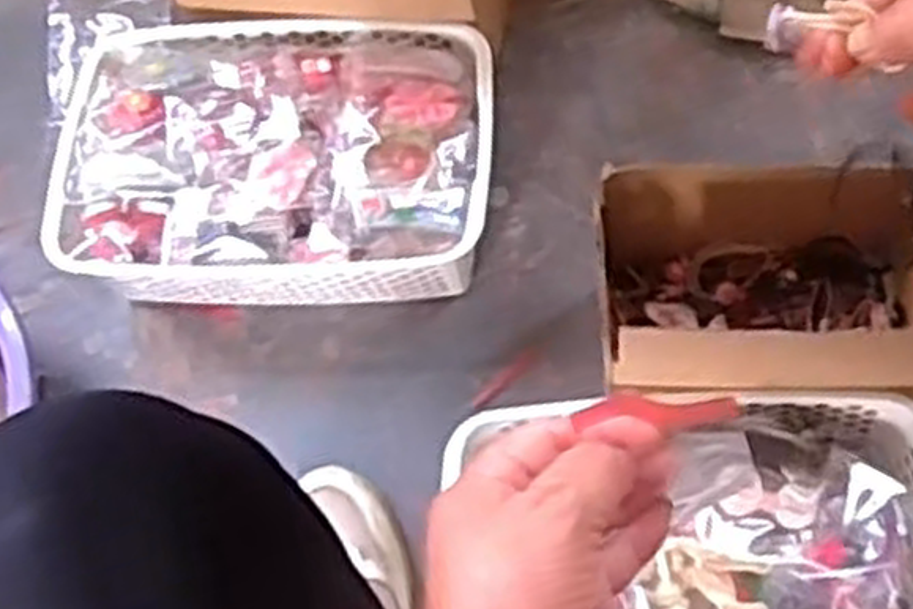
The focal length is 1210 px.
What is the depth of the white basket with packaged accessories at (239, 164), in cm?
87.0
